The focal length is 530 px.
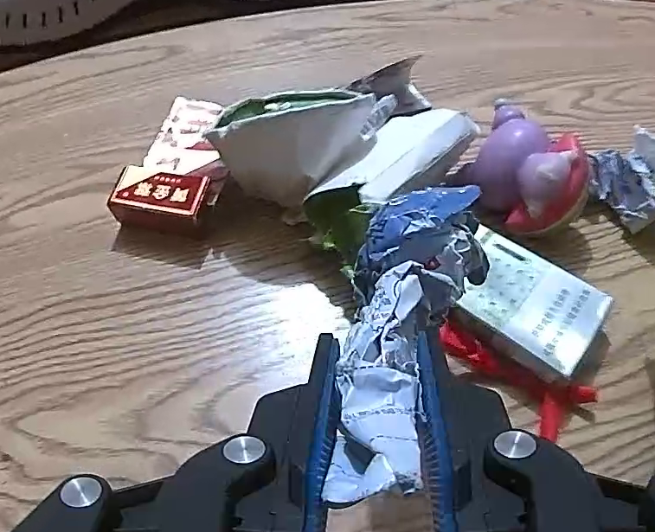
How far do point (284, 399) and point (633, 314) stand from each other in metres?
0.219

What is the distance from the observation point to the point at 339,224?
228 mm

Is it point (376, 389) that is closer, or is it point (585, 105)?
point (376, 389)

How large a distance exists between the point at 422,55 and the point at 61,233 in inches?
11.88

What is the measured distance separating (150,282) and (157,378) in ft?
0.184

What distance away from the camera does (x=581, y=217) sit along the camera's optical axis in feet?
0.938

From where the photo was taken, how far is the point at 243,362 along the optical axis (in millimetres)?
234

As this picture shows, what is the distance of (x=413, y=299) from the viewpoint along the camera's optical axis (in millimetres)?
129

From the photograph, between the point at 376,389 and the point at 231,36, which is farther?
the point at 231,36

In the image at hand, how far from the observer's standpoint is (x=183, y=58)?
0.405 m

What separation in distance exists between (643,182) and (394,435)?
0.246 meters

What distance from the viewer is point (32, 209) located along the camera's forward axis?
0.973 ft

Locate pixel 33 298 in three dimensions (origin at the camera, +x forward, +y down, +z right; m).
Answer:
(0.255, 0.020, -0.158)

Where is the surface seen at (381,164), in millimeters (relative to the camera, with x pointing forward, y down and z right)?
(246, -48, 25)

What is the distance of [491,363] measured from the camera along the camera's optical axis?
220 mm

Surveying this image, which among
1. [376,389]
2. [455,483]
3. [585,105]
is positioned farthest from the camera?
[585,105]

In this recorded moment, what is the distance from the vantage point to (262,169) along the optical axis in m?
0.254

